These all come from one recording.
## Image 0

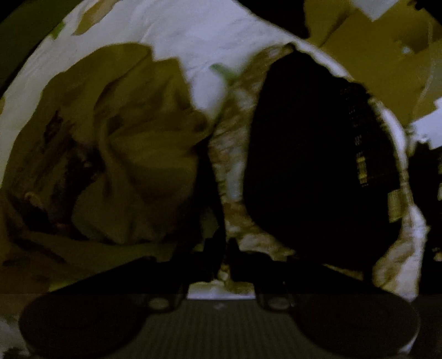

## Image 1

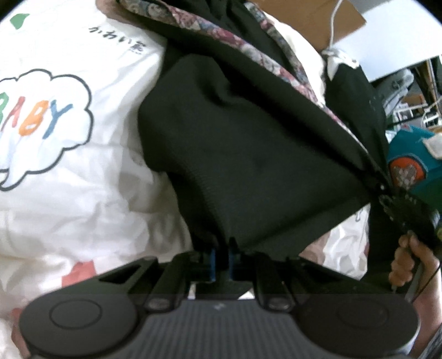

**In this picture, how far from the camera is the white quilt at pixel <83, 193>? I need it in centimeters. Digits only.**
15.5

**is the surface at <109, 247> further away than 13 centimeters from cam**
Yes

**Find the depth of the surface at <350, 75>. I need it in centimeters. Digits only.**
41.1

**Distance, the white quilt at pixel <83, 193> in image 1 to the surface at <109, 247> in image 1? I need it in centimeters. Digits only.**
5.5

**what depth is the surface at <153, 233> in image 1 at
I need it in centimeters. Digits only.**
19.0

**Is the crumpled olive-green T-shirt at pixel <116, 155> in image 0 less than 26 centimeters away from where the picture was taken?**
Yes

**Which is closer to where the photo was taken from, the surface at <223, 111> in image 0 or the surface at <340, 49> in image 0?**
surface at <223, 111> in image 0

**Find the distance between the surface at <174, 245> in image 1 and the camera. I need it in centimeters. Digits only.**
19.9

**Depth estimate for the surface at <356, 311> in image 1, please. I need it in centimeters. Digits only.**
4.8

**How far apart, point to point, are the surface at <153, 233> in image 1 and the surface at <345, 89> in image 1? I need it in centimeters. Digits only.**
54.3

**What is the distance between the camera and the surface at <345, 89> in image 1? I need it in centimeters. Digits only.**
40.4

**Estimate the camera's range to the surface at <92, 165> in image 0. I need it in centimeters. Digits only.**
17.1

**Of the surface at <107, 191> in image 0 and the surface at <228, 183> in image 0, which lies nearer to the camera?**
surface at <107, 191> in image 0

